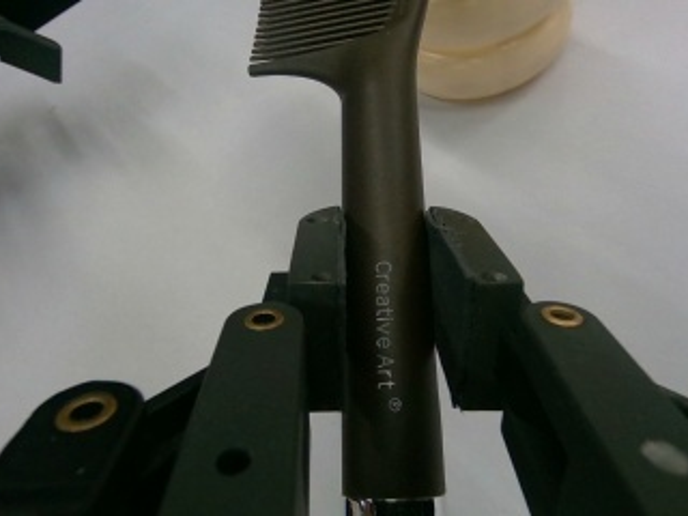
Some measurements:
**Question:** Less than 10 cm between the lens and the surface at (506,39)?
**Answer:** Nope

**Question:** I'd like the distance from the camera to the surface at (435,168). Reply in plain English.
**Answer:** From the lens, the surface at (435,168) is about 24.5 cm away.

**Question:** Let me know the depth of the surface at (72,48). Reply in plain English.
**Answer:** The distance from the camera to the surface at (72,48) is 43.6 cm.

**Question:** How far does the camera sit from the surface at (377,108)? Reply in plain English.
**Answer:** Seen from the camera, the surface at (377,108) lies at a depth of 9.9 cm.

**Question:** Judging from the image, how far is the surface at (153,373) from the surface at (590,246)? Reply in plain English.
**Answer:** From the surface at (153,373) to the surface at (590,246) it is 21.1 cm.

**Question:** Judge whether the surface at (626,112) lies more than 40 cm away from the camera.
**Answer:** Nope

